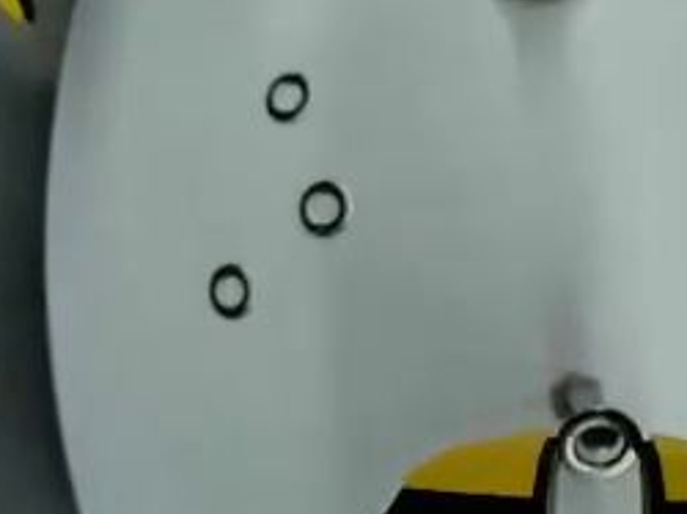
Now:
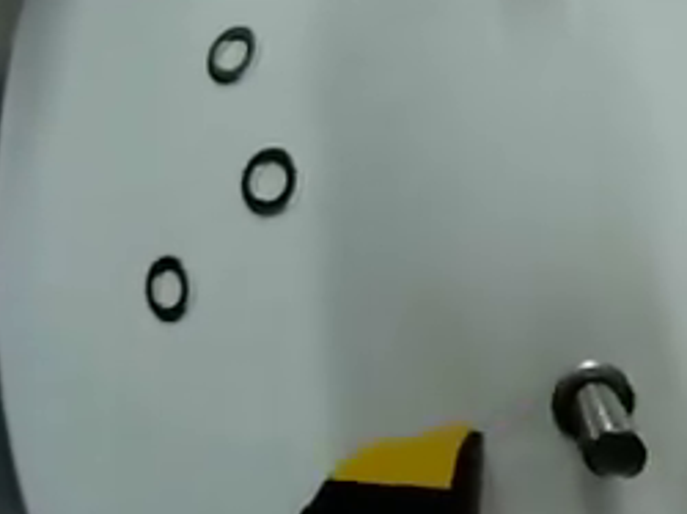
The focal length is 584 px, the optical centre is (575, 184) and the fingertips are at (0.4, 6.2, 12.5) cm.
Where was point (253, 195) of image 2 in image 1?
[309, 219]
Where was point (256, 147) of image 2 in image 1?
[312, 178]
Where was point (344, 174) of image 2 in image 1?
[382, 207]
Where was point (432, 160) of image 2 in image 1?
[458, 201]
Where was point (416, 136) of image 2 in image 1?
[445, 180]
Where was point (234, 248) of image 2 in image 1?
[290, 262]
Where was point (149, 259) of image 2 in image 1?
[213, 265]
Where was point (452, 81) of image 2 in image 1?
[476, 136]
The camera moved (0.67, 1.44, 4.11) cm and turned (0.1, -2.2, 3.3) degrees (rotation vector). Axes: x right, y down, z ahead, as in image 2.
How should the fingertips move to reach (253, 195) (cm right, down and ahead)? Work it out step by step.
Match in image 1: (309, 219)
Lens distortion: too large to triangulate
Depth by eye ~ 14.5 cm
Right of the camera ~ -9.0 cm
Down from the camera ~ 0.3 cm
Offset = (right, down, depth) - fingertips = (-9.0, 0.3, 14.5) - (0.4, 6.2, 12.5) = (-9.4, -5.9, 2.0) cm
Between the fingers? no
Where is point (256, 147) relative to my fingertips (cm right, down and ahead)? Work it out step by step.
Match in image 1: (312, 178)
Lens distortion: too large to triangulate
Depth by eye ~ 14.9 cm
Right of the camera ~ -9.1 cm
Down from the camera ~ -1.1 cm
Offset = (right, down, depth) - fingertips = (-9.1, -1.1, 14.9) - (0.4, 6.2, 12.5) = (-9.5, -7.3, 2.4) cm
Between the fingers? no
